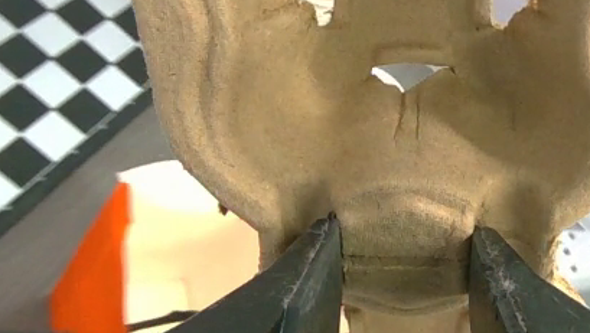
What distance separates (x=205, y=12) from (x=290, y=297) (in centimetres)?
6.2

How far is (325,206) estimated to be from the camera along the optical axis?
0.145m

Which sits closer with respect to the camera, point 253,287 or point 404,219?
point 253,287

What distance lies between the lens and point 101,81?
0.625 meters

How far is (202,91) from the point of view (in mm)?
133

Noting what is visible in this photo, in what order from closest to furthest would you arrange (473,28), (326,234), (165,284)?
(326,234) < (473,28) < (165,284)

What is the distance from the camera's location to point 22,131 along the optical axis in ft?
1.895

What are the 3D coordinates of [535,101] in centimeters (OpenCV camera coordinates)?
(5.5, -1.5, 13.5)

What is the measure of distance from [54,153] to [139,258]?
289 millimetres

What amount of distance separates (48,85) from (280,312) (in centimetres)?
56.3

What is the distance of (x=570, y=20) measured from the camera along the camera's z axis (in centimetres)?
11.9

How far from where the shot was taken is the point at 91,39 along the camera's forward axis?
0.636m

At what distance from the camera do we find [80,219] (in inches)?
23.19

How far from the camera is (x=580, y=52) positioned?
0.389 feet

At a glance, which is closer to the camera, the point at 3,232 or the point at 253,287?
the point at 253,287

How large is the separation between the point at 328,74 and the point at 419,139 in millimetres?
28

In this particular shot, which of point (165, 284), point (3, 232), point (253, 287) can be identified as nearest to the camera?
point (253, 287)

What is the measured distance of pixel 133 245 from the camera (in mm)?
330

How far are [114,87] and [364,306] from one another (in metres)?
0.520

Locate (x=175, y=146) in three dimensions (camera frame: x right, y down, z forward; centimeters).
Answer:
(-2.5, -0.4, 14.0)

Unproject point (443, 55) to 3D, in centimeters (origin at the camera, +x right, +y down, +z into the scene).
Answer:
(3.8, -2.8, 15.3)

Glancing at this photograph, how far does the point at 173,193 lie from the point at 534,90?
24.7cm

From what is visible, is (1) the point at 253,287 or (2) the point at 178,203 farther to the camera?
(2) the point at 178,203
